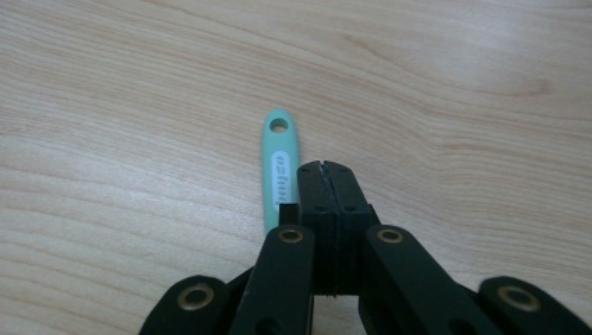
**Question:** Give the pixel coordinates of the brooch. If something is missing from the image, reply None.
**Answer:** None

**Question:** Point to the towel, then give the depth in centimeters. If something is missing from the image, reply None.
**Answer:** None

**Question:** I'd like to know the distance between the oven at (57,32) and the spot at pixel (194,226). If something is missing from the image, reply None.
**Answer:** None

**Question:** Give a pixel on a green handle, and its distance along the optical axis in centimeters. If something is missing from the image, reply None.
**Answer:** (279,168), 11.2 cm

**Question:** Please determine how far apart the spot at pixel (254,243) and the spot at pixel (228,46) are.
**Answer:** approximately 9.5 cm

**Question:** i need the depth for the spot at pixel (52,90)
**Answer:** approximately 13.7 cm

